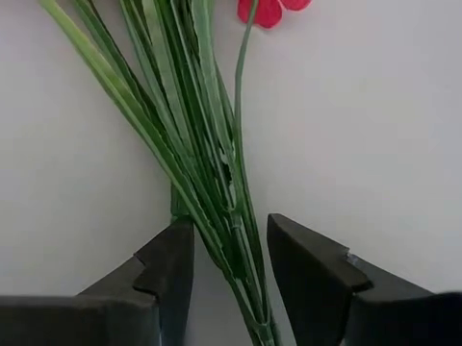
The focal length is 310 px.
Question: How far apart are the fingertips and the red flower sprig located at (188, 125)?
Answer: 40 mm

